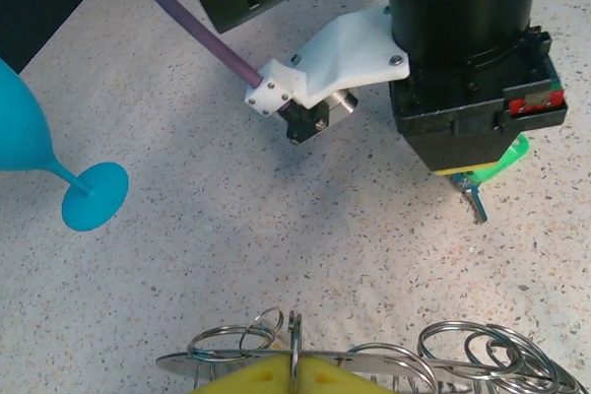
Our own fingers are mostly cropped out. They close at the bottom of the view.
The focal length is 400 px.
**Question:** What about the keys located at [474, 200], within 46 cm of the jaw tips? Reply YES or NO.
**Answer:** YES

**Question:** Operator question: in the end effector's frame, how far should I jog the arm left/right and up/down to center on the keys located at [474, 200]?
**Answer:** 11.6 cm to the right and 2.4 cm down

